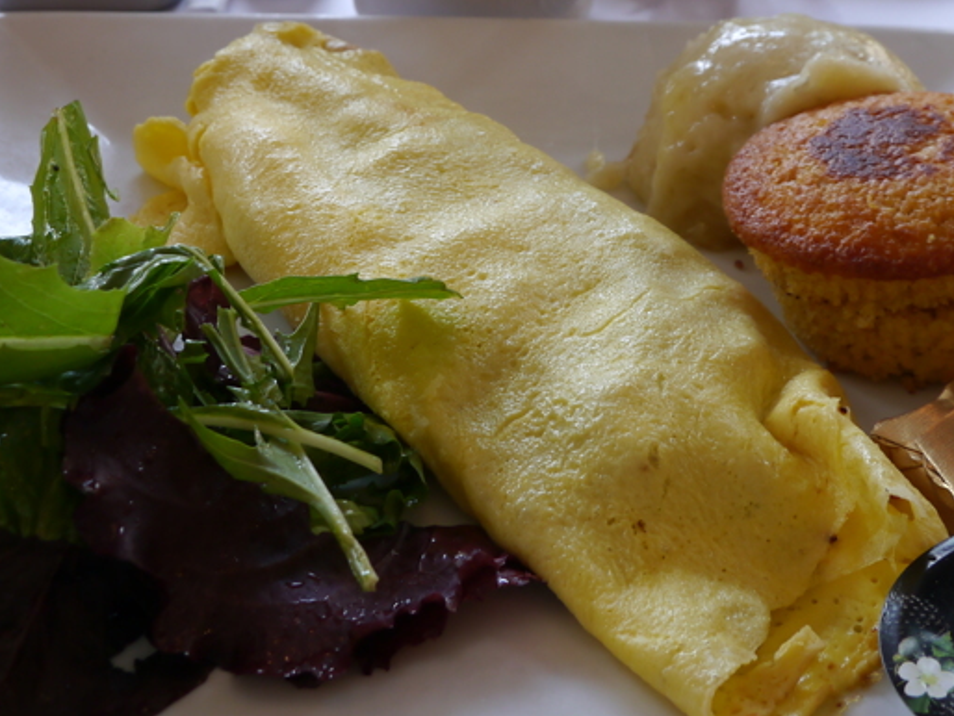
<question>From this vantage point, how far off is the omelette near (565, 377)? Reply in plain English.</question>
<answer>Relative to the camera, the omelette near (565, 377) sits at a depth of 0.314 metres.</answer>
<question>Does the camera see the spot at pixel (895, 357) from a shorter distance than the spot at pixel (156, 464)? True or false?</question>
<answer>False.</answer>
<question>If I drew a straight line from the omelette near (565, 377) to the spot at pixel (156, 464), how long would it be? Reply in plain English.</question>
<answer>The distance separating the omelette near (565, 377) and the spot at pixel (156, 464) is roughly 0.078 metres.</answer>
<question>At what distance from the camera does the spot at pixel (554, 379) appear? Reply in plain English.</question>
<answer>The spot at pixel (554, 379) is at a depth of 0.314 metres.</answer>
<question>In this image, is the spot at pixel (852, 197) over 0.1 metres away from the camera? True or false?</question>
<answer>True.</answer>
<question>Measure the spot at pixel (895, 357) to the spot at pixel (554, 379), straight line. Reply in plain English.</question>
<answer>distance from the spot at pixel (895, 357) to the spot at pixel (554, 379) is roughly 0.077 metres</answer>
